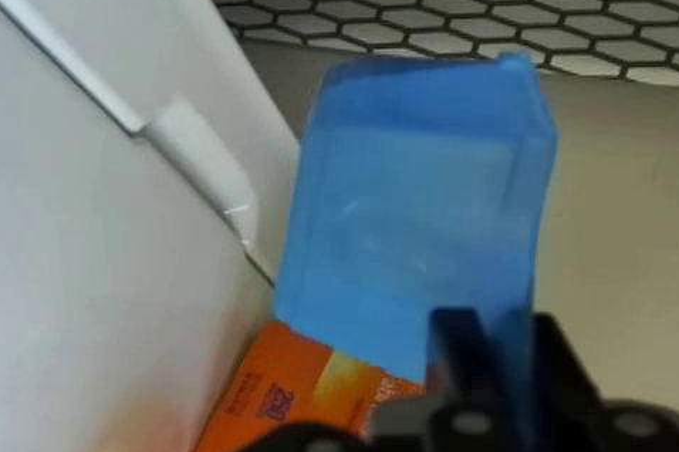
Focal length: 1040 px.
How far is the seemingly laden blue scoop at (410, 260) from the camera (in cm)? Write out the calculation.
True size ≈ 5.4 cm
Opposite edges: (398, 374), (433, 62)
Size in pixels = √((433 - 398)² + (374 - 62)²) = 314 px
Depth = focal length × true size / size in pixels = 1040 × 5.4 / 314 = 17.9 cm
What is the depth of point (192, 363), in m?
0.582
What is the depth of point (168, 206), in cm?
52.5
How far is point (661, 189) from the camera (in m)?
0.887
